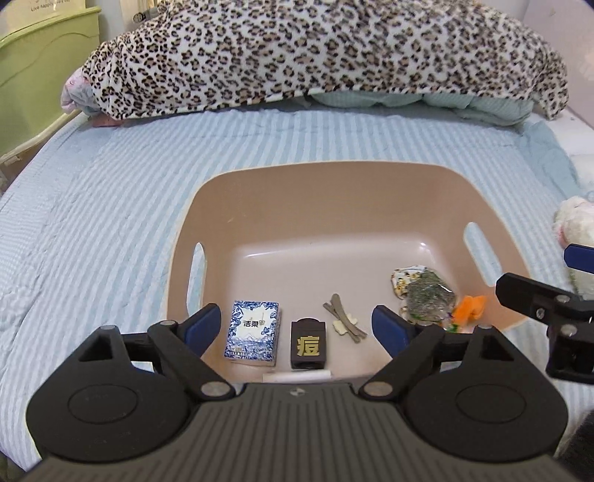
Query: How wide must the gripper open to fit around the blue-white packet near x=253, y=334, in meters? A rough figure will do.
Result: My estimate is 0.05 m.
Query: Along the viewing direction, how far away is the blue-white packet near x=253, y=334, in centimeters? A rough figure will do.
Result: Approximately 25 cm.
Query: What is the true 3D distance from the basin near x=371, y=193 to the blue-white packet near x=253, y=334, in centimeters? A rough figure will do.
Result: Straight line: 20 cm.
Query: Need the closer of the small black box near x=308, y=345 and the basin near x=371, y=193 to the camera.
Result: That's the small black box.
